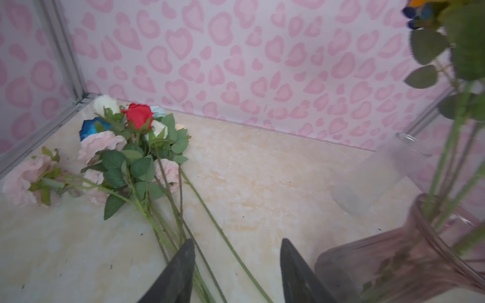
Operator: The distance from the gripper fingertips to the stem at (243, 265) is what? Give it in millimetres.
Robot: ~243 mm
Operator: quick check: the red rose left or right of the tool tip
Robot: left
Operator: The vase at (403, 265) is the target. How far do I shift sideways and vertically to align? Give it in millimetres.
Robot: right: 195 mm; down: 110 mm
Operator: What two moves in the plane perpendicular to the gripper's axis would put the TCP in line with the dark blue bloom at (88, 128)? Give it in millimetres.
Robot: left: 307 mm; down: 33 mm
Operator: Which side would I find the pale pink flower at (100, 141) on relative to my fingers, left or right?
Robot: left
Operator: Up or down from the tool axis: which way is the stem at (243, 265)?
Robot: down
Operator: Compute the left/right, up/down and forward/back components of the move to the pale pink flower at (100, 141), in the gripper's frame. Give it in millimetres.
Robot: left: 234 mm; down: 31 mm; forward: 215 mm
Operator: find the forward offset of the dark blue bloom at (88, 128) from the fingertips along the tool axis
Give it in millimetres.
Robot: ~283 mm
